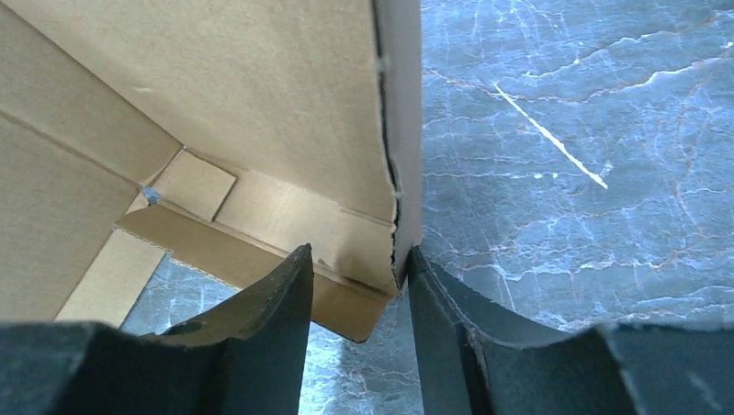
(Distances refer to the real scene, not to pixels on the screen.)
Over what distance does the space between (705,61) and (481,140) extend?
103 millimetres

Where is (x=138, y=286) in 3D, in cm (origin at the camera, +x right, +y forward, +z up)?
(-10.9, 18.7, -3.8)

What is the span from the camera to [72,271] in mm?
180

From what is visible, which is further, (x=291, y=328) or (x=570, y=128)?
(x=570, y=128)

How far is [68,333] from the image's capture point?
33 millimetres

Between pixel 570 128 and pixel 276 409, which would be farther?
pixel 570 128

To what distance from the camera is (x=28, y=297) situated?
16.8cm

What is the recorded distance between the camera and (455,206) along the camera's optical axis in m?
0.176

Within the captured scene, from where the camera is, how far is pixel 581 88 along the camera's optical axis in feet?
0.595

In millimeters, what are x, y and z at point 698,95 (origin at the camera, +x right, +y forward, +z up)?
(144, 172, 48)

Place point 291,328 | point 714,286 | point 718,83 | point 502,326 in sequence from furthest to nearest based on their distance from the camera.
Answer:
point 718,83
point 714,286
point 291,328
point 502,326

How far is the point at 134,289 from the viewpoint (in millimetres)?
187

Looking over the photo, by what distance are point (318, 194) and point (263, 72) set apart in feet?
0.272

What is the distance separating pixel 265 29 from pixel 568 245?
143mm

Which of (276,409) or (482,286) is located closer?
(276,409)

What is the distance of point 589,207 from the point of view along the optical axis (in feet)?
0.547

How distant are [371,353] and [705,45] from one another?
0.658 ft

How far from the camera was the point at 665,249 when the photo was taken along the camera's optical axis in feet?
0.518

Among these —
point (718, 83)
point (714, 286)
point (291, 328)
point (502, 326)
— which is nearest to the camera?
point (502, 326)

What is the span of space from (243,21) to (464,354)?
76 millimetres

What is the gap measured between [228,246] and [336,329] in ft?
0.206

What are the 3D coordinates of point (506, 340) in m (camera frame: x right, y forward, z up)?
(0.023, 0.066, -0.022)

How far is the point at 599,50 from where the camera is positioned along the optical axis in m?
0.185
